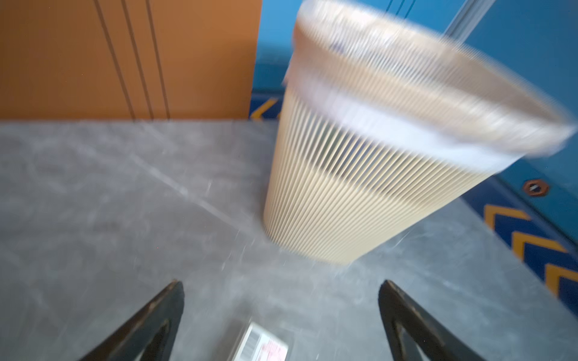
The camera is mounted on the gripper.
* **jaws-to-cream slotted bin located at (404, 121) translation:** 0.090 m right, then 0.057 m up, then 0.084 m forward
